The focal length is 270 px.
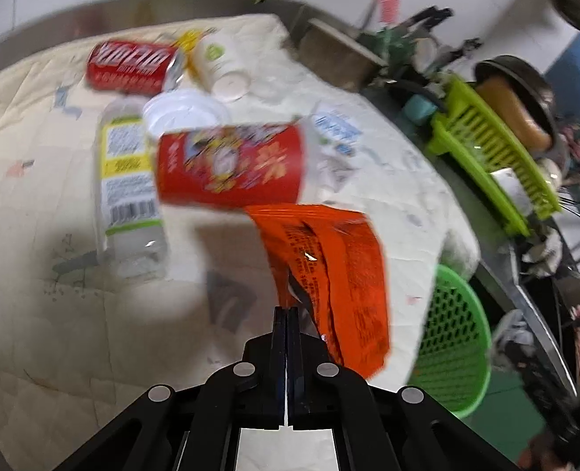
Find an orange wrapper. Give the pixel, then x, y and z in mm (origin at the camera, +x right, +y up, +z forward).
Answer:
(343,270), at (26, -17, 132)

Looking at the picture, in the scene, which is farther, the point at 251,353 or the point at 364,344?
the point at 364,344

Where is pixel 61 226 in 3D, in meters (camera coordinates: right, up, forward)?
(-0.170, 0.009, 0.149)

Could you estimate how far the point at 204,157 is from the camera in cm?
16.3

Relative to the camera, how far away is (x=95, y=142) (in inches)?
7.74

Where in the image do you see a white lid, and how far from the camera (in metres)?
(186, 113), 0.262 metres

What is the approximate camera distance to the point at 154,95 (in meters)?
0.240

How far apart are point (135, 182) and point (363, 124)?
38.7 cm

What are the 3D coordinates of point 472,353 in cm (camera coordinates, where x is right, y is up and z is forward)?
(35.8, -22.6, 40.6)

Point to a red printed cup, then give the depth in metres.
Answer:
(232,166), 0.166 metres

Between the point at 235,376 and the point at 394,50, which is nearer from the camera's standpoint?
the point at 235,376

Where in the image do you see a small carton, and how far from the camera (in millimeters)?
(336,135), 272 millimeters

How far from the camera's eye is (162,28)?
0.900 ft

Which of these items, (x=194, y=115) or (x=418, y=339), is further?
(x=194, y=115)

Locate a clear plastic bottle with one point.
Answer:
(126, 186)

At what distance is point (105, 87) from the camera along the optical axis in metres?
0.216

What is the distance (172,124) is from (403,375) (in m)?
0.329

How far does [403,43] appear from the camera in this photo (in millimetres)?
515

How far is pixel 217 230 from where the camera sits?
20.7 centimetres

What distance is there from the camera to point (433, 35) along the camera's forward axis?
562 mm

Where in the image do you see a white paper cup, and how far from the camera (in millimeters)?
(221, 65), 260 millimeters

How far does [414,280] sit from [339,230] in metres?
0.174

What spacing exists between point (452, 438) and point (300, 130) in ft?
0.633
